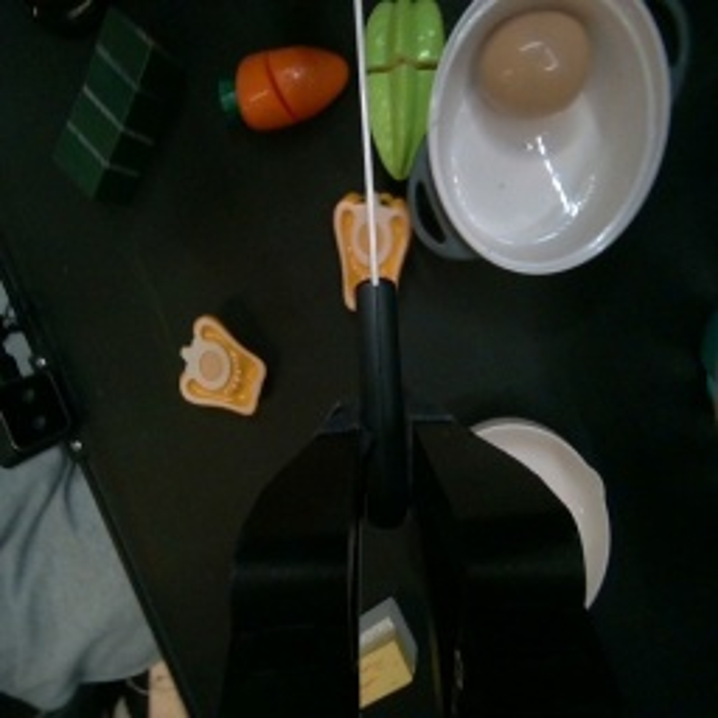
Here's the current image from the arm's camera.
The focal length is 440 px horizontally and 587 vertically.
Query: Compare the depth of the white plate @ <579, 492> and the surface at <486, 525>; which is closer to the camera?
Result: surface at <486, 525>
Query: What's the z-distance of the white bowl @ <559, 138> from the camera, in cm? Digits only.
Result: 27.1
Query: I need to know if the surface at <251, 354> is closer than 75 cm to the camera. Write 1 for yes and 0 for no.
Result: 1
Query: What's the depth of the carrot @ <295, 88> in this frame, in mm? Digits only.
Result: 271
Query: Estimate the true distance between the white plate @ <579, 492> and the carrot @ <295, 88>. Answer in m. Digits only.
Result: 0.254
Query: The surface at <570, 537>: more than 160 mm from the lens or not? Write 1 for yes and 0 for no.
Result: 0
